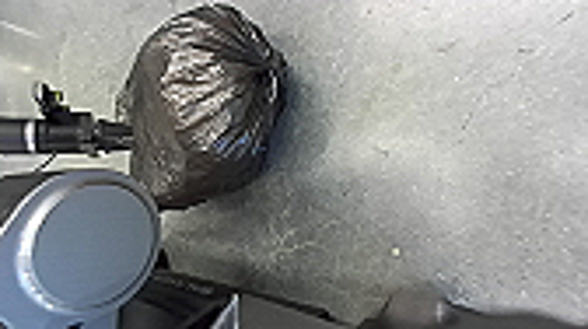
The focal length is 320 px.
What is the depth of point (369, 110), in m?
0.447
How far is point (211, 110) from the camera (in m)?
0.402
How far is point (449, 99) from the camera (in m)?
0.391
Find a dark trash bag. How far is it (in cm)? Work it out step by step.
Position in the image: (201, 99)
Opposite edges: (142, 51), (261, 170)
Size in pixels = sqrt((261 - 142)^2 + (170 - 51)^2) = 168 px
True size ≈ 23.0 cm
Distance from the camera = focal length * true size / size in pixels = 320 * 23.0 / 168 = 43.8 cm
